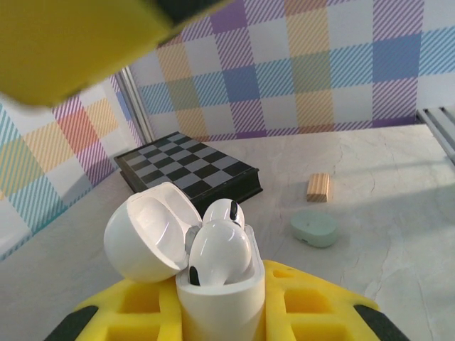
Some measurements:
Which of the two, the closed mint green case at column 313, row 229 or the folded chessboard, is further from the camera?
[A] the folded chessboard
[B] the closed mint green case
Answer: [A] the folded chessboard
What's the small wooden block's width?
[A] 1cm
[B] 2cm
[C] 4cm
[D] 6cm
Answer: [C] 4cm
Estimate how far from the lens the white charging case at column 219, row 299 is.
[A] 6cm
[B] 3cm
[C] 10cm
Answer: [A] 6cm
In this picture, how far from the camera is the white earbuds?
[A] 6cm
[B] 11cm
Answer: [A] 6cm
